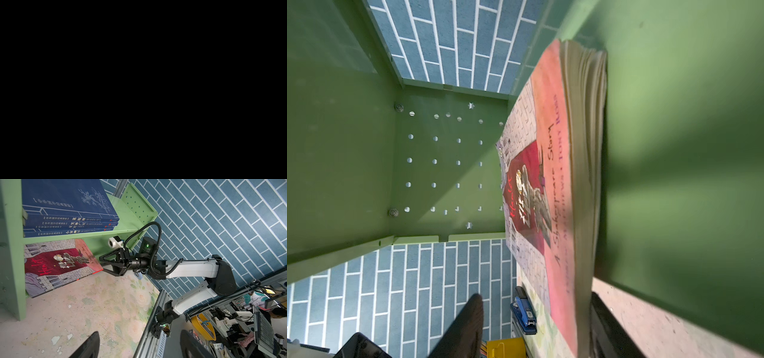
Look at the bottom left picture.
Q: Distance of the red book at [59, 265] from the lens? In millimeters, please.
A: 282 millimeters.
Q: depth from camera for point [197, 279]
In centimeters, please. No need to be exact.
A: 73 centimeters.
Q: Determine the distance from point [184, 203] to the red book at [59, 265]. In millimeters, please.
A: 694 millimeters.
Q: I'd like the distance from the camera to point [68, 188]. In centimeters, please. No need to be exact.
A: 16 centimeters.
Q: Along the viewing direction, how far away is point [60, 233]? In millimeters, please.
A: 160 millimeters.
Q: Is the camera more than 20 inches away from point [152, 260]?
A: No.
